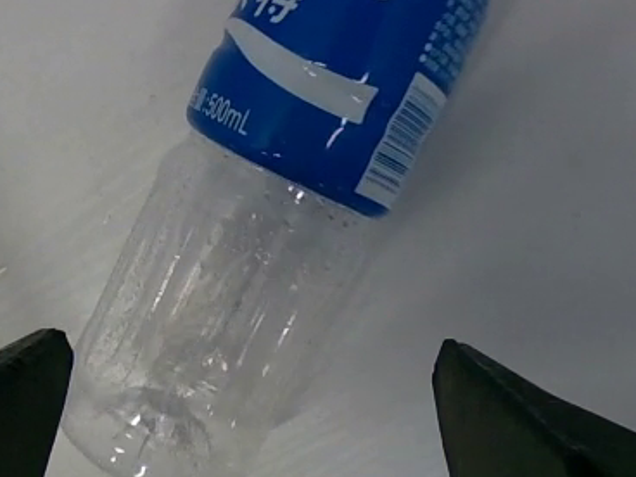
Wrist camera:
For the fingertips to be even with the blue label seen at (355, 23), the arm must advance 59 millimeters.
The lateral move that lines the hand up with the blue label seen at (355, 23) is 23 millimeters to the right.
